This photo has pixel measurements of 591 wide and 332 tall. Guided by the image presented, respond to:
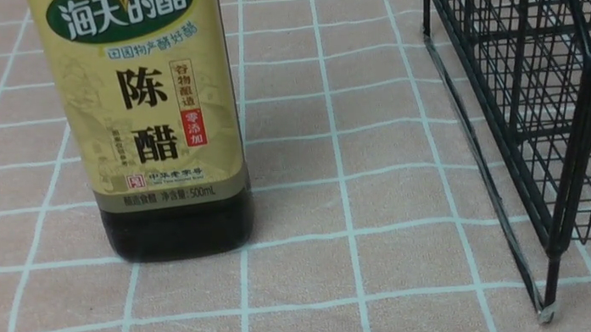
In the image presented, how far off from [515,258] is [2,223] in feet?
0.860

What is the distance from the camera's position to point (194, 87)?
1.031ft

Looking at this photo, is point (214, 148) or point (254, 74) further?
point (254, 74)

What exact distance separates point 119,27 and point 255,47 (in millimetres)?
248

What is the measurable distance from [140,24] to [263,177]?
0.145 meters

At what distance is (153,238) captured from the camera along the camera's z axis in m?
0.361

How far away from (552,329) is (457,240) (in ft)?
0.216

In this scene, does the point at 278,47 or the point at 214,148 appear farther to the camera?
the point at 278,47

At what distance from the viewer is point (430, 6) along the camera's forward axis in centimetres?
54.6

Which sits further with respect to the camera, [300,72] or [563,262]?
[300,72]

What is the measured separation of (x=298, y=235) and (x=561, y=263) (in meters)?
0.125

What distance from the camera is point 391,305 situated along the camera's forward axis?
0.336 m

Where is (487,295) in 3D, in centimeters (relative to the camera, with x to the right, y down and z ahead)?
(8.6, 5.7, 33.6)

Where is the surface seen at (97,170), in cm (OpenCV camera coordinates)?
(-8.5, 0.2, 33.3)

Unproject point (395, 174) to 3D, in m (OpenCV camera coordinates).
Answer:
(0.054, 0.005, 0.411)

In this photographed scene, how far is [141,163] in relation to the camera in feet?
1.093

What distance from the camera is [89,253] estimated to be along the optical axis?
381 millimetres

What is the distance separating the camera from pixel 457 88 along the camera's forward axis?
0.476m

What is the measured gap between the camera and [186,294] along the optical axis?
13.87 inches

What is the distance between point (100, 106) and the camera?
31.4cm

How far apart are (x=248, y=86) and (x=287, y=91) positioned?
0.028 metres
